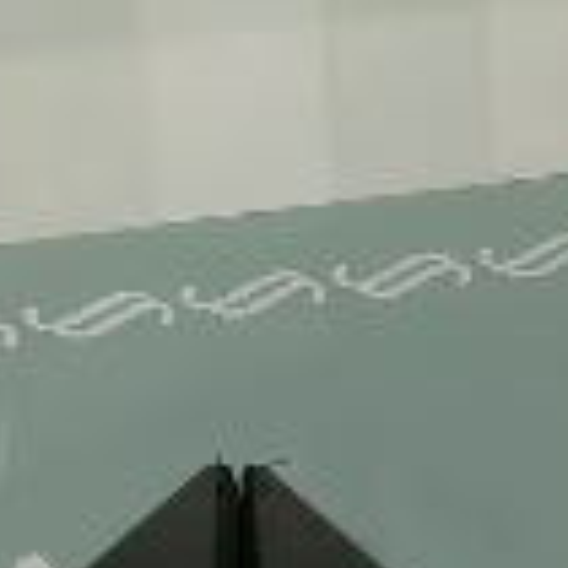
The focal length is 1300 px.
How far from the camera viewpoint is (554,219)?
30.4 cm

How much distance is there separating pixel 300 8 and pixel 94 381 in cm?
9.4

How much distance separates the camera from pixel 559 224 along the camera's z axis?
0.999 feet

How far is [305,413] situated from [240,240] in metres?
0.044

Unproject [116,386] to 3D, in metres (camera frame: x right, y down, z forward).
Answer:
(-0.037, 0.023, 0.289)

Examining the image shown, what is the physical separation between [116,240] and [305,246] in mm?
42

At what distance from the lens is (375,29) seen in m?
0.287

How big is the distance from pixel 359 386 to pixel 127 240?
6.4 centimetres

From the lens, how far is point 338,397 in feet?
0.988

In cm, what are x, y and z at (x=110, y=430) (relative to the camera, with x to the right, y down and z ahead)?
(-3.9, 3.3, 29.1)

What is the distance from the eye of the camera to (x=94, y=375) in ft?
0.945

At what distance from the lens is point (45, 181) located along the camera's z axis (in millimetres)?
278

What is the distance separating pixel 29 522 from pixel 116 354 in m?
0.043

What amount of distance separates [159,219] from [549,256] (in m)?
0.092

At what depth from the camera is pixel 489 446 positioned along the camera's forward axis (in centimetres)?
31.1

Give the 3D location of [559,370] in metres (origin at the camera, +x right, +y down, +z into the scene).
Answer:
(0.066, 0.021, 0.312)

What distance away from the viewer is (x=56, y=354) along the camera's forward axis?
285 millimetres

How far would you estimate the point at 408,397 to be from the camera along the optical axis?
1.000 feet
